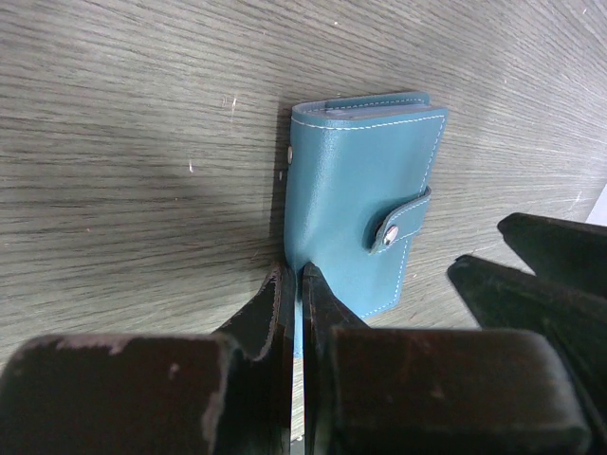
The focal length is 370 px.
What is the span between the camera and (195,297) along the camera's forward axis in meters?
0.134

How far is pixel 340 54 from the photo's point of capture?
13.0 centimetres

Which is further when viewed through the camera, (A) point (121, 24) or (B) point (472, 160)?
(B) point (472, 160)

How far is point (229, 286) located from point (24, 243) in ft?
0.224

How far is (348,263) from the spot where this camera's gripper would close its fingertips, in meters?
0.024

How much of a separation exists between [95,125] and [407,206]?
0.119 meters

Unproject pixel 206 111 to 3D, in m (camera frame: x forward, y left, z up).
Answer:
(0.107, 0.028, 0.034)

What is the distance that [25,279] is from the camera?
0.311ft

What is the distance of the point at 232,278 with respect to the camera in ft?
0.464

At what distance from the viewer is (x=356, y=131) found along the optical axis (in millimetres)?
121

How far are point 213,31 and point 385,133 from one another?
2.55 inches

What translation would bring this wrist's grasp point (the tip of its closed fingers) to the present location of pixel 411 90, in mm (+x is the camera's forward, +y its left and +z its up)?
(13, -50, 79)

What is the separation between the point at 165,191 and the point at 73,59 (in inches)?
1.56

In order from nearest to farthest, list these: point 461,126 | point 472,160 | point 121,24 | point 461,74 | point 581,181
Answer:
point 121,24, point 461,74, point 461,126, point 472,160, point 581,181

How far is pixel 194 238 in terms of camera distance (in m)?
0.123

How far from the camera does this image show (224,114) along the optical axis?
11.1 cm

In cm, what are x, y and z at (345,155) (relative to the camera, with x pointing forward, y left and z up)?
(12.5, -1.4, 2.5)

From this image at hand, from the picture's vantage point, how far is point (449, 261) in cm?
27.0

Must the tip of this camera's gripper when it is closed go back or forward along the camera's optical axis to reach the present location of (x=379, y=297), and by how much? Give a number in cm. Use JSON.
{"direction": "forward", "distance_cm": 3.7}

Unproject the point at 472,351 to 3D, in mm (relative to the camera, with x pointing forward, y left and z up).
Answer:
(33, -15, -11)

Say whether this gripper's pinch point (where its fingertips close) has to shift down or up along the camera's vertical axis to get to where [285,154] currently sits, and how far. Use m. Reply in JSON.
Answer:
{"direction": "up", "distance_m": 0.045}

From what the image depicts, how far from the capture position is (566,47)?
0.246 metres

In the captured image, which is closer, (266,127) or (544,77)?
(266,127)

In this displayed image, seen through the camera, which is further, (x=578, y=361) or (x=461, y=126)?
(x=461, y=126)

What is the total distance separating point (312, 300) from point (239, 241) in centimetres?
4.4

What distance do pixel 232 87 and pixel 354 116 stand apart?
0.131 feet

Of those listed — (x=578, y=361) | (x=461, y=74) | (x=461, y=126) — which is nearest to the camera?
(x=578, y=361)
